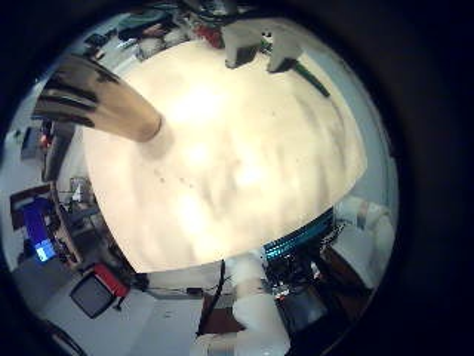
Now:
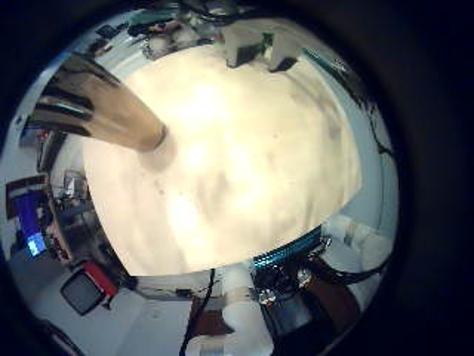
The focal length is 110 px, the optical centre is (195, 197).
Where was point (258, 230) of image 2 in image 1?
[267, 215]
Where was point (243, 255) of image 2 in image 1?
[254, 243]
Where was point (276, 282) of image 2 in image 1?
[288, 274]
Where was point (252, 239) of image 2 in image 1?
[262, 227]
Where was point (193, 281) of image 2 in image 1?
[204, 279]
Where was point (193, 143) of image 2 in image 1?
[191, 128]
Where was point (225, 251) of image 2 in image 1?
[234, 240]
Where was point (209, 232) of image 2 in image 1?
[215, 219]
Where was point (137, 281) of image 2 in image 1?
[147, 281]
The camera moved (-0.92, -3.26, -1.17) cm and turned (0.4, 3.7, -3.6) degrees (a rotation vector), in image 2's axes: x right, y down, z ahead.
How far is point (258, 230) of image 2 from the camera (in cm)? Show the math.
In image 1: (267, 215)
Lens distortion: too large to triangulate
Depth by eye ≈ 27.1 cm
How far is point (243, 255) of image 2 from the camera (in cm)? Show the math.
In image 1: (254, 243)
Lens distortion: too large to triangulate
Depth by eye ≈ 28.9 cm
